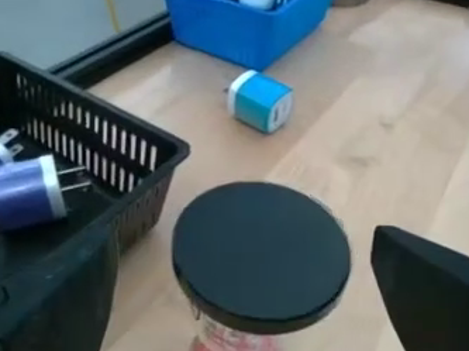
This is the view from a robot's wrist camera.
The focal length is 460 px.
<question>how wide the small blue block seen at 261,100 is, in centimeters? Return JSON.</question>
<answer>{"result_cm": 4.5}</answer>
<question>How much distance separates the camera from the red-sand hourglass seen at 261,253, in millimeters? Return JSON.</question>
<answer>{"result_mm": 112}</answer>
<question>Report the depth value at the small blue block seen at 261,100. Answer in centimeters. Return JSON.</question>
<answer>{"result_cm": 29.7}</answer>
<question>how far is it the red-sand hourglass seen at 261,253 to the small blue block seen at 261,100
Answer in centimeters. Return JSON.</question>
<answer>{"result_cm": 19.6}</answer>
